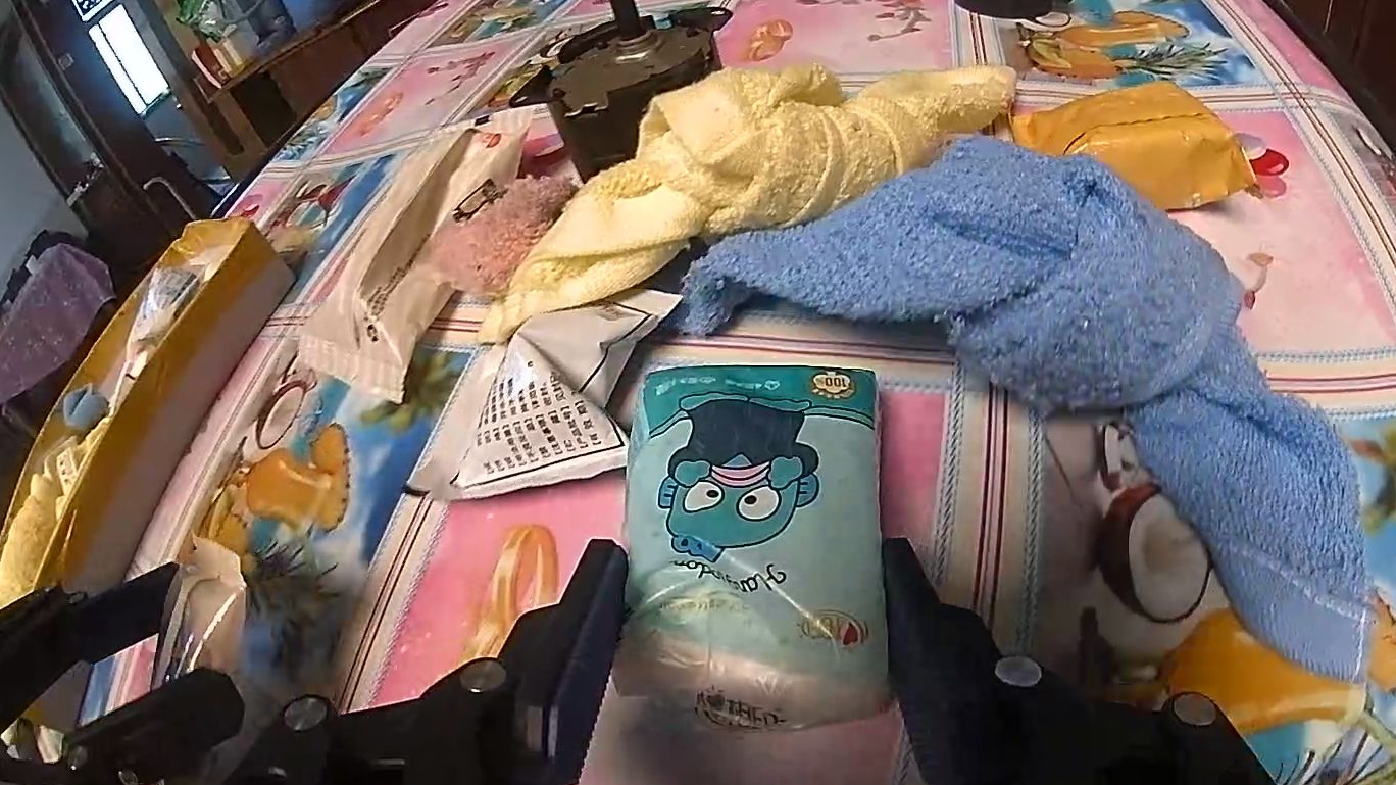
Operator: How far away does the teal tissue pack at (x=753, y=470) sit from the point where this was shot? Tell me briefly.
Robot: That's 12.0 centimetres.
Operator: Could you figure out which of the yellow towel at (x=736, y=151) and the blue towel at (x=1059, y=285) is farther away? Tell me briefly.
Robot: The yellow towel is more distant.
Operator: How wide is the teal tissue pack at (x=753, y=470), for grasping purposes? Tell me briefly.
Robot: Close to 4.6 centimetres.
